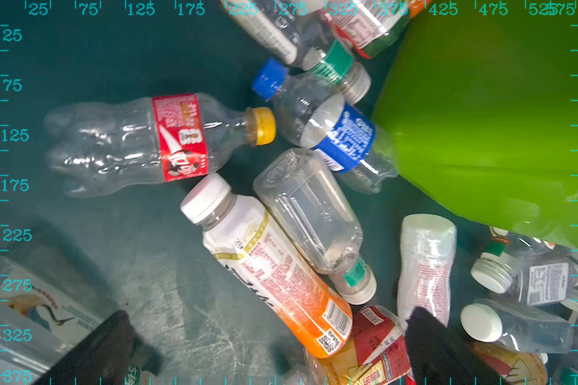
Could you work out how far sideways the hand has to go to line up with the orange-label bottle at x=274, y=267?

Right by 0.8 cm

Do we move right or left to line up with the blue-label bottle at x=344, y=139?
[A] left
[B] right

B

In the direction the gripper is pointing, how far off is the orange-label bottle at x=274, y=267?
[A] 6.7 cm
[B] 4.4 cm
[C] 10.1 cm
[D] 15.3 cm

C

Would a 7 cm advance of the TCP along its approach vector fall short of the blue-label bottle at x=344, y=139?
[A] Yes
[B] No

A

